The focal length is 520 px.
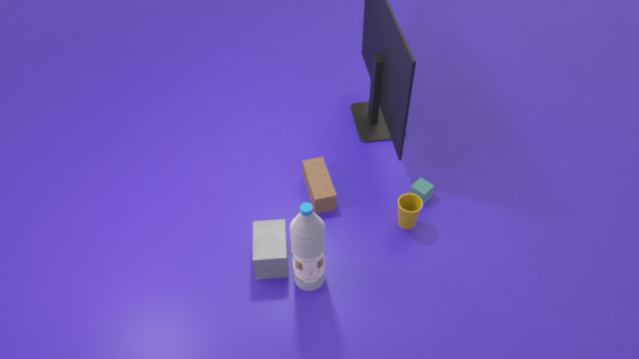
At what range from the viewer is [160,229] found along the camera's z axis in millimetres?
1604

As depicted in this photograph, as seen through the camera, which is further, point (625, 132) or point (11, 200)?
point (625, 132)

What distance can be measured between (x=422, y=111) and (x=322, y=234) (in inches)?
34.06

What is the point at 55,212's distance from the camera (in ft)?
5.427

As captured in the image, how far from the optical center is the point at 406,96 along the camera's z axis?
1487mm

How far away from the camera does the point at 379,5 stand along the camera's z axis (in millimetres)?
1684

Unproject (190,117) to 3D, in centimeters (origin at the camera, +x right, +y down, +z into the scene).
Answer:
(-48.6, -23.4, 196.2)

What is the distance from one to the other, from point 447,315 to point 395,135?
0.583m

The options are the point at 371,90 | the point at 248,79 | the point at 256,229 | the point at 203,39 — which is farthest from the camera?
the point at 203,39

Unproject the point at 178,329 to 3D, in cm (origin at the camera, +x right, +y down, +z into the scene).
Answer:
(-37.2, 39.6, 138.0)

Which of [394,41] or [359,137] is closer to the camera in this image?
[394,41]

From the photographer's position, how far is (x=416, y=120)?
6.360ft

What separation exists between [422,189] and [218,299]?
70.0cm

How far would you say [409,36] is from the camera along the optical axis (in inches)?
91.28

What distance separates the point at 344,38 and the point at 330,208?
0.991 metres

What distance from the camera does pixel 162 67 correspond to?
2180 mm

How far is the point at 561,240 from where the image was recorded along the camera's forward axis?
5.126 ft
